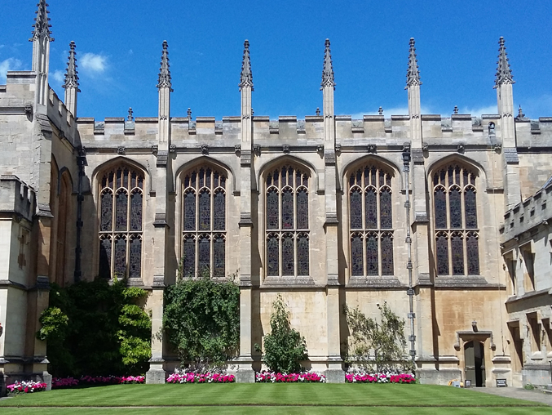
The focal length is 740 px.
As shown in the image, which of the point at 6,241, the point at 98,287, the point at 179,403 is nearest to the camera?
the point at 179,403

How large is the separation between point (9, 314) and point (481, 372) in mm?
18481

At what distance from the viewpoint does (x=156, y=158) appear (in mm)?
28971

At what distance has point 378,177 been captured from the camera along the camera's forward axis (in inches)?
1159

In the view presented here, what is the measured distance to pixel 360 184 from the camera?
29487 mm

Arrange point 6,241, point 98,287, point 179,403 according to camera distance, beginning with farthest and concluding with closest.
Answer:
point 98,287, point 6,241, point 179,403

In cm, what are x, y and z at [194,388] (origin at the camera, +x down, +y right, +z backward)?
(566, -255, -2317)

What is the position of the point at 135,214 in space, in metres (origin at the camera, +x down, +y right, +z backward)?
(0.28, -5.57, -29.38)

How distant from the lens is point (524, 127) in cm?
2913

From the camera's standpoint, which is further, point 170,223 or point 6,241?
point 170,223

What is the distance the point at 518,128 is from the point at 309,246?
31.1ft

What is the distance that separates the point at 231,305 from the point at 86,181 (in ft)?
25.0

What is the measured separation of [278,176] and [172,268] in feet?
18.2

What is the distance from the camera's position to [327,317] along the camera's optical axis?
27.7 m

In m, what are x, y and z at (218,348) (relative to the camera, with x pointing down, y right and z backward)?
(5.19, -2.11, -27.29)

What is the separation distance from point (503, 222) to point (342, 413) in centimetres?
1625

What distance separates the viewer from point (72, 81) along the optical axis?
30486 mm

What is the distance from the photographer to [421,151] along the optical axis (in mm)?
28791

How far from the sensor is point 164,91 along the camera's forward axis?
2938 cm

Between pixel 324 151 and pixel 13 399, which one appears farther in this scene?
pixel 324 151

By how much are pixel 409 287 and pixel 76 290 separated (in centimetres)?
1244

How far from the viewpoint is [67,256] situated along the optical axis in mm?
28484
